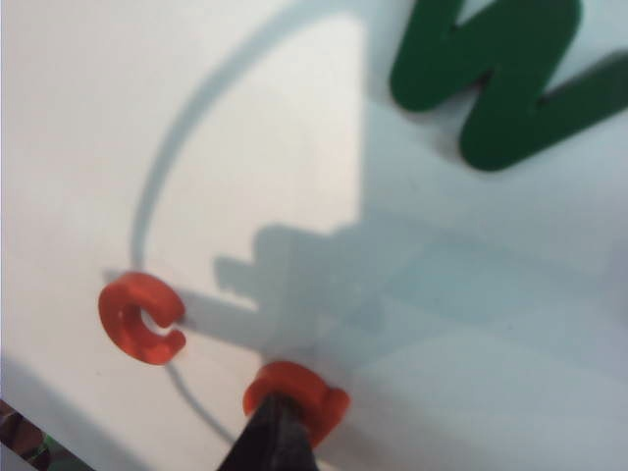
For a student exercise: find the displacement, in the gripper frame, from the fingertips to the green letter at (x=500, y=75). right by 3.3 cm, then up by 6.9 cm, then back by 0.1 cm
